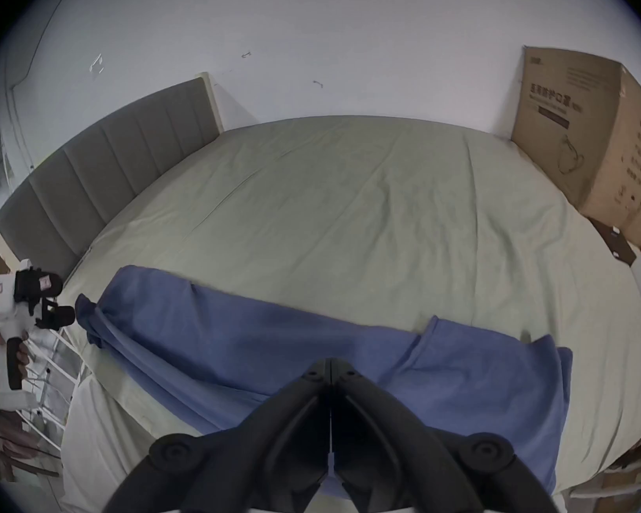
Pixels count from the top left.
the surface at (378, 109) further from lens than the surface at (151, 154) Yes.
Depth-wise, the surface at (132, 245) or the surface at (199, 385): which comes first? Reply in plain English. The surface at (199, 385) is closer to the camera.
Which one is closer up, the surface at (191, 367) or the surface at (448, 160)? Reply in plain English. The surface at (191, 367) is nearer.
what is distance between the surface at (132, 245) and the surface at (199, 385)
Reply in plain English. The distance is about 40.9cm.
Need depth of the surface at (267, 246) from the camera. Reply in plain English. It's roughly 32.7cm from the lens.
